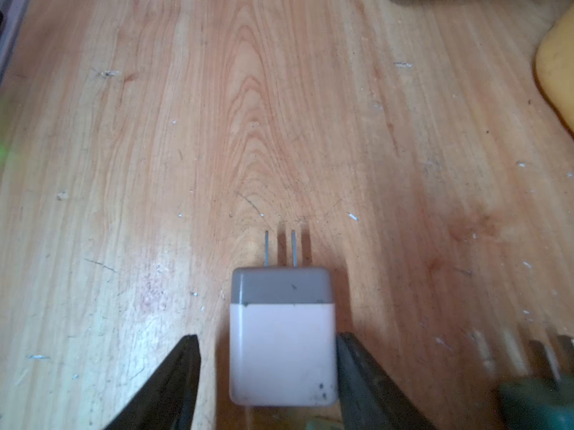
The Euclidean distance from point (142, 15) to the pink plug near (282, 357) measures 23 centimeters.
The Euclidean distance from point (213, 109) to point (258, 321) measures 12 centimeters.
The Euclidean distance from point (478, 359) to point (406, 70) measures 16 centimeters.
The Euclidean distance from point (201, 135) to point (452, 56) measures 17 centimeters.
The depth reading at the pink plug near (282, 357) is 9 centimeters.
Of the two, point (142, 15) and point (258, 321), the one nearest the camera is point (258, 321).
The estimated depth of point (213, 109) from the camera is 15 centimeters.
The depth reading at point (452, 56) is 17 centimeters.
